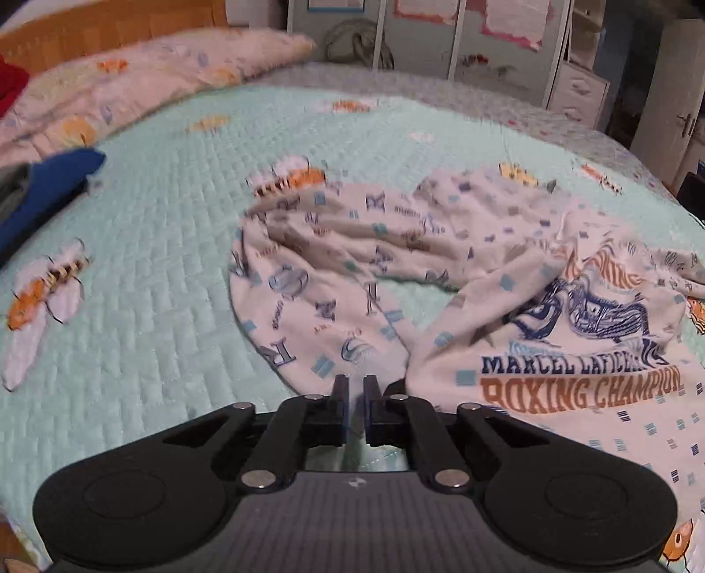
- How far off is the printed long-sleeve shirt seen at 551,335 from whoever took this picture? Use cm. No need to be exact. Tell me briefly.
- The distance from the camera to the printed long-sleeve shirt seen at 551,335 is 22 centimeters.
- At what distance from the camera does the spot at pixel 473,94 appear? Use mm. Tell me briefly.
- The spot at pixel 473,94 is at a depth of 1031 millimeters.
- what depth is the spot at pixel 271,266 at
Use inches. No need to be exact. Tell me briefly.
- The camera sees the spot at pixel 271,266 at a depth of 9 inches.
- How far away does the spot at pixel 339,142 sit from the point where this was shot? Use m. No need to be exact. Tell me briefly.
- Measured from the camera, the spot at pixel 339,142 is 0.47 meters away.
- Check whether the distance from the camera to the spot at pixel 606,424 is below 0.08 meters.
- no
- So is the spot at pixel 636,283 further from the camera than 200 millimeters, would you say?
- yes
